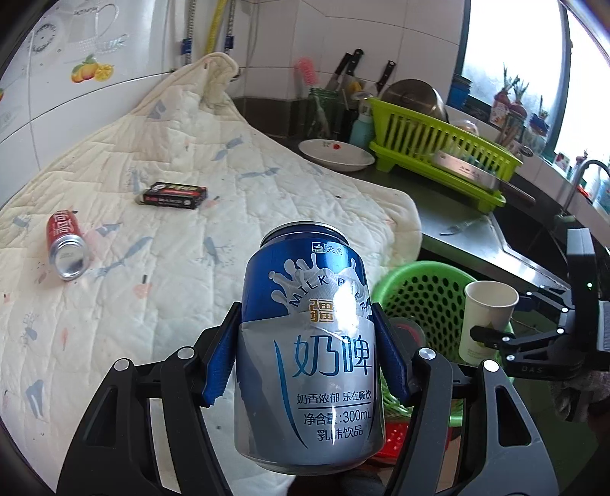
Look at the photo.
> Less than 32 cm between the lens and the green dish rack @ (x=439, y=153)? Yes or no?
No
> How far into the scene is the basket @ (x=423, y=294), counting from the camera?
38.8 cm
> How far away does the cream quilt @ (x=153, y=229) sit from the point where this was shot?
28.4 cm
> Depth difference? the white dish @ (x=336, y=155) vs. the black flat box @ (x=175, y=195).
25.8 cm
> Check if the spot at pixel (x=356, y=235) is closer to camera than the spot at pixel (x=195, y=158). Yes or no?
Yes
> Assess if the spot at pixel (x=187, y=342) is at a larger distance from the camera than the spot at pixel (x=242, y=235). Yes or no?
No
> How far is the spot at pixel (x=245, y=226) from me, looking through this camera?
31.1 cm
> Estimate depth: the spot at pixel (x=201, y=92).
36.0 cm
